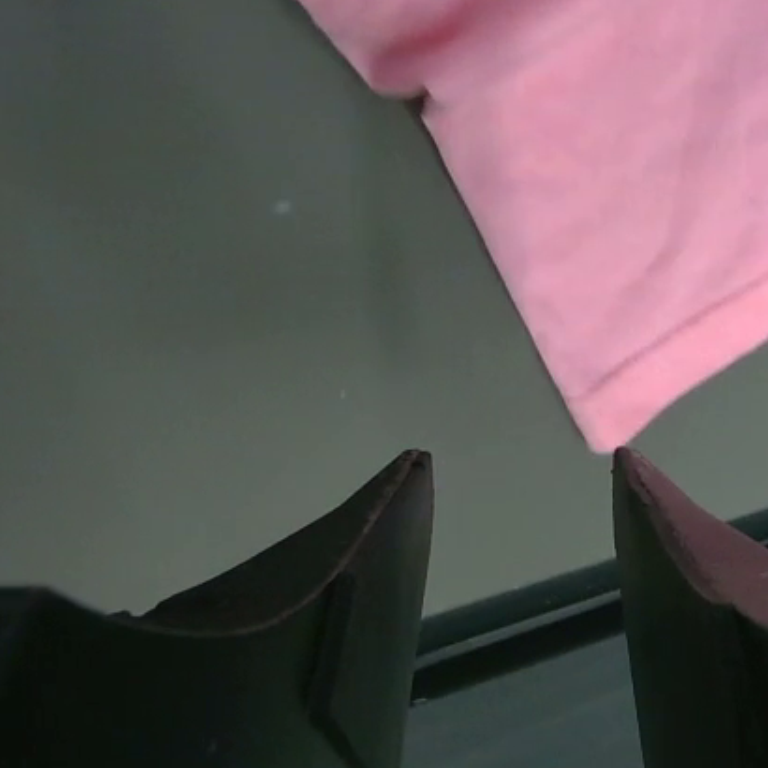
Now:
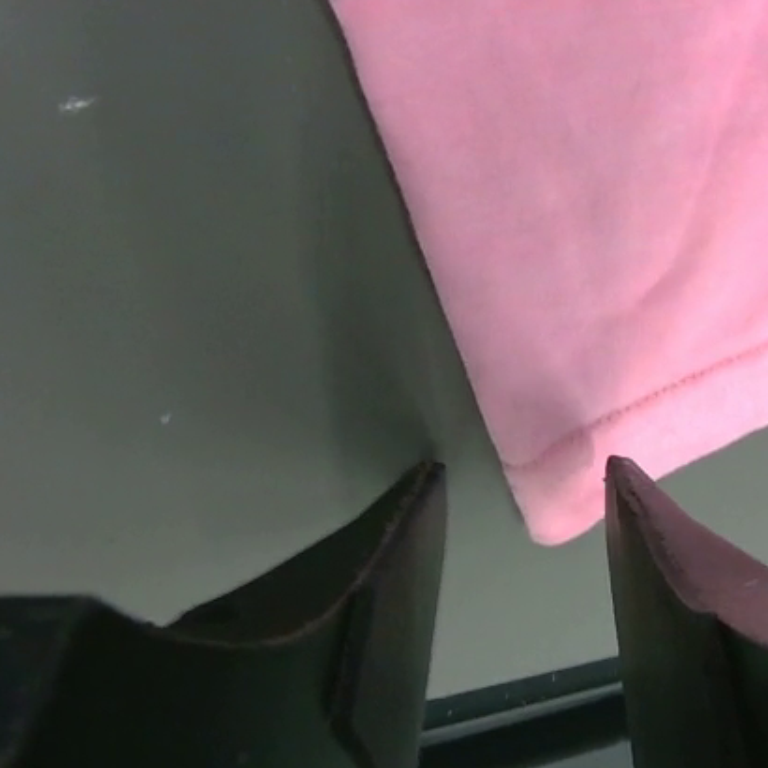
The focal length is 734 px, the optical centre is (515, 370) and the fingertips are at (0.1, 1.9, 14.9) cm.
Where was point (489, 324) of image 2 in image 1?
[544, 303]
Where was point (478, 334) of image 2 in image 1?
[537, 311]
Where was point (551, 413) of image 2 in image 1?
[594, 358]
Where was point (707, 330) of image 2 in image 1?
[698, 285]
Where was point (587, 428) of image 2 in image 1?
[621, 367]
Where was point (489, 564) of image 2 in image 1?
[561, 473]
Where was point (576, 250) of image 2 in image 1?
[595, 244]
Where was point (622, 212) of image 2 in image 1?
[624, 214]
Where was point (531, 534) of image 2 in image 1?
[589, 447]
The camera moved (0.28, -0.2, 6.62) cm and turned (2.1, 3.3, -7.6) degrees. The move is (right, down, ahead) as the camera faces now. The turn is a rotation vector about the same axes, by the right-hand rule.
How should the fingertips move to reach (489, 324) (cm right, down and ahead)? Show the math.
In image 1: (544, 303)
Lens distortion: small, but the shift is too small to rely on once the turn is undone
Depth by eye ≈ 13.7 cm
Right of the camera = (x - centre x) * depth / focal length = (489 - 515) * 13.7 / 734 = -0.5 cm
Down from the camera = (y - centre y) * depth / focal length = (324 - 370) * 13.7 / 734 = -0.9 cm
Offset = (right, down, depth) - fingertips = (-0.5, -0.9, 13.7) - (0.1, 1.9, 14.9) = (-0.6, -2.8, -1.2) cm
Between the fingers? no
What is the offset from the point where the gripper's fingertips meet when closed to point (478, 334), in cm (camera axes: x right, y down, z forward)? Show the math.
In image 1: (537, 311)
Lens distortion: small
With the camera's turn undone = (537, 311) rotated by (-2.1, -3.3, 7.6) degrees = (501, 339)
Shift in x = 501 - 478 = 23 px
Pixels from centre = 501 - 515 = -14 px
Depth = (focal length * move right - pixels from centre * move ahead) / shift = (734 * 0.28 - (-14) * 6.62) / 23 = (205.52 - (-92.68)) / 23 = 298.2 / 23 = 13.0 cm
Right of the camera = (x - centre x) * depth / focal length = (478 - 515) * 13.0 / 734 = -0.7 cm
Down from the camera = (y - centre y) * depth / focal length = (334 - 370) * 13.0 / 734 = -0.6 cm
Offset = (right, down, depth) - fingertips = (-0.7, -0.6, 13.0) - (0.1, 1.9, 14.9) = (-0.8, -2.5, -1.9) cm
Between the fingers? no
